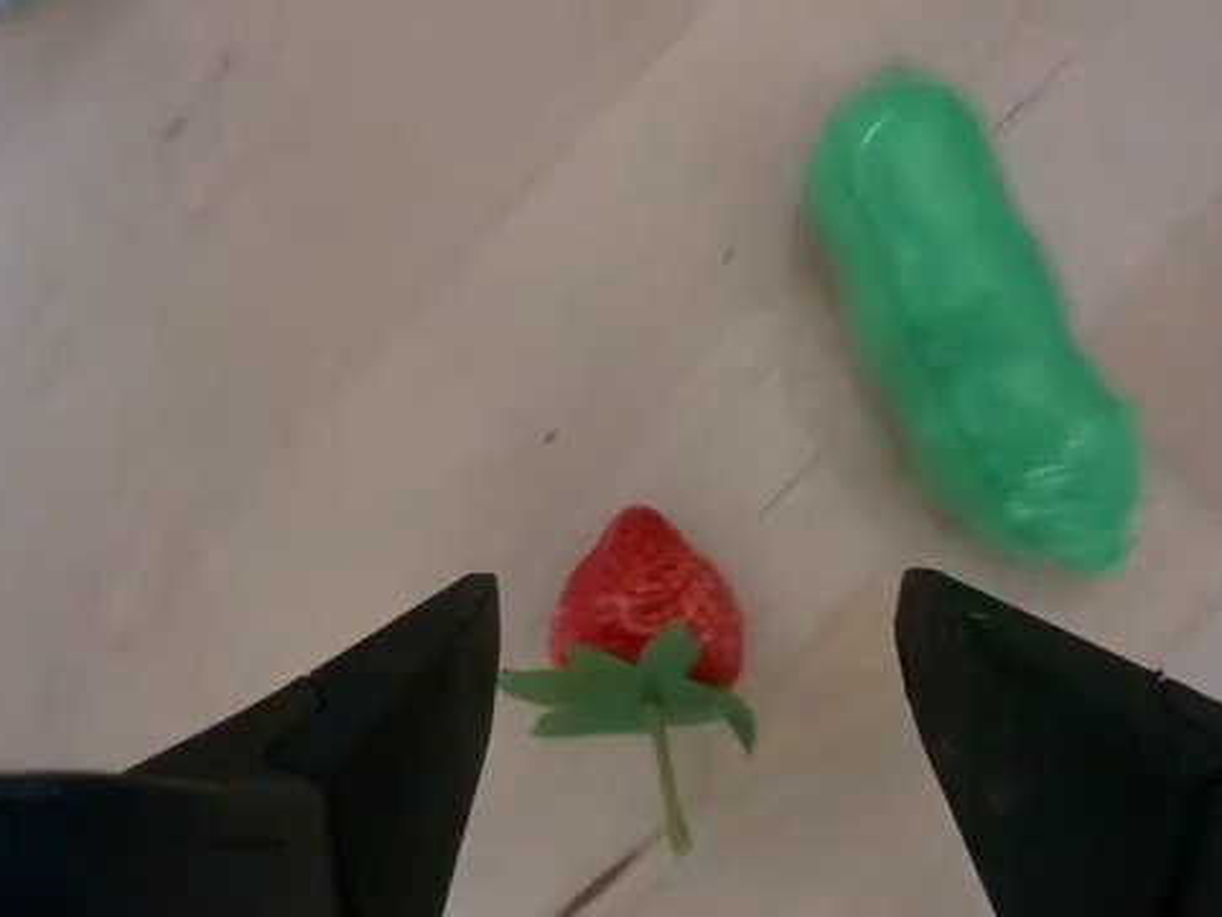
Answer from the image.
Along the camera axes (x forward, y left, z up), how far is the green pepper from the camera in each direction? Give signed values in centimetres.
(12.3, -5.4, 2.2)
